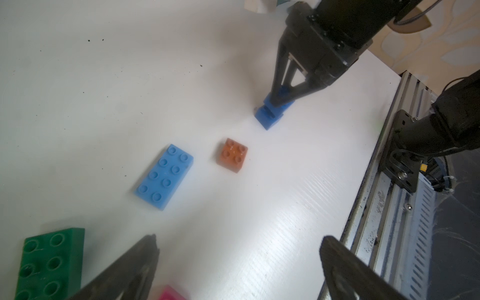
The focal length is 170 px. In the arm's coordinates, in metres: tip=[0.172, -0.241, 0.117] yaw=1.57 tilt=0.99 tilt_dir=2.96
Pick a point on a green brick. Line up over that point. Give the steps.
Green brick: pixel (52, 256)
Going straight down, the gripper lands at: (214, 244)
Error right in the image ≈ -0.132 m
Error up in the image ≈ -0.008 m
Image right, in the arm's axes = (cos(yaw), sin(yaw)) = (cos(1.57), sin(1.57)) = (0.001, 1.000)
Image up, in the arm's axes = (-sin(yaw), cos(yaw)) = (-1.000, 0.001)
Move = error right · image right + error up · image up = -0.132 · (0.001, 1.000) + (-0.008) · (-1.000, 0.001) = (0.008, -0.132) m
Target = tip + move = (0.172, -0.241) + (0.008, -0.132) = (0.180, -0.373) m
Distance to move = √(0.008² + (-0.132)²) = 0.132 m
Lined up before the move (within 0.02 m)? 0.132 ≥ 0.02, so no
